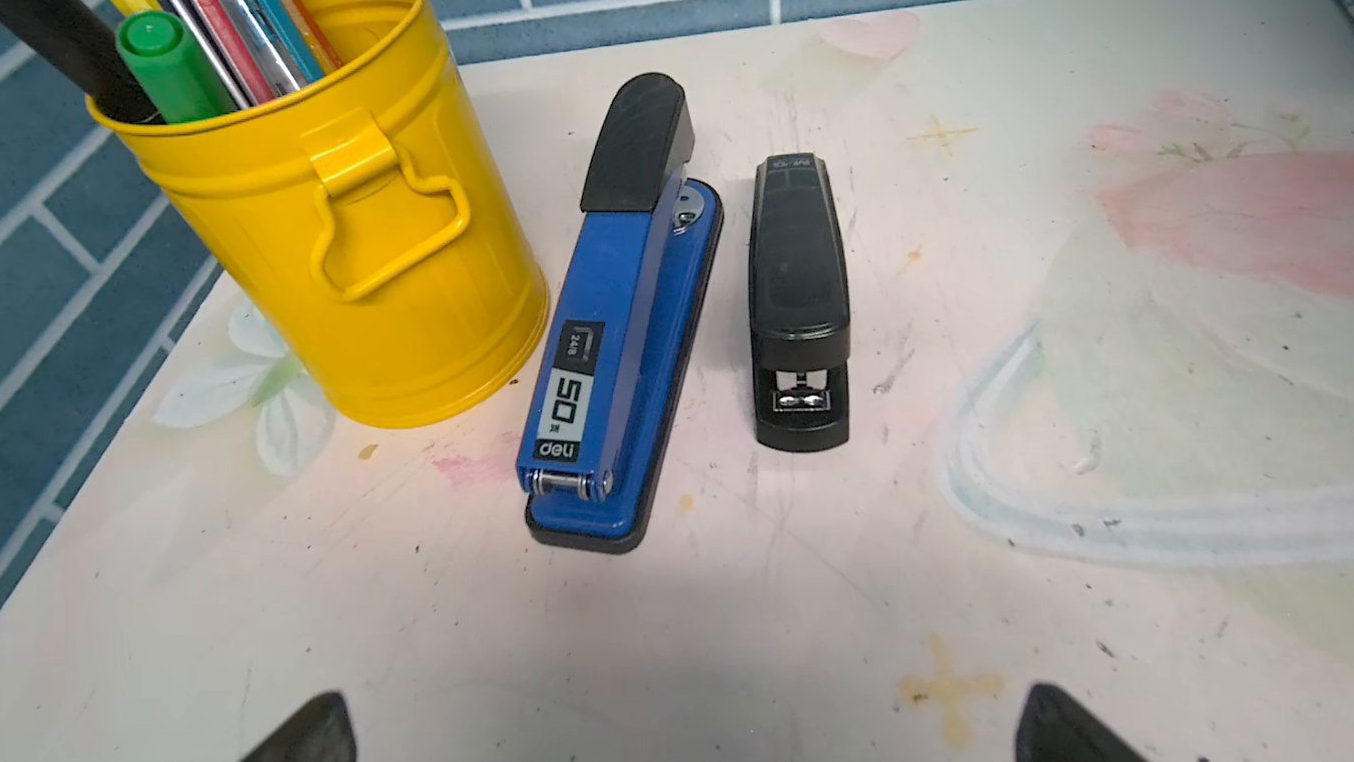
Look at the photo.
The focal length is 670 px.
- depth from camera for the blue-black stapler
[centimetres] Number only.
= 20.8
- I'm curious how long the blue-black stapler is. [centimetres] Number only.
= 15.1
